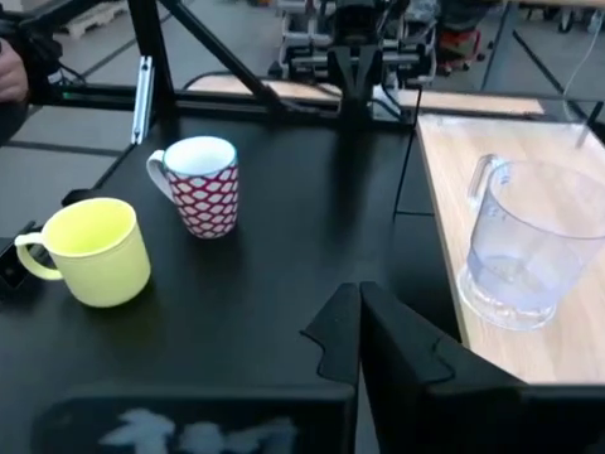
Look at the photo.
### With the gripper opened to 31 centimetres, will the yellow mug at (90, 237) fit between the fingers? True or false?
True.

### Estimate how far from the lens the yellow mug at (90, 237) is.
43.5 centimetres.

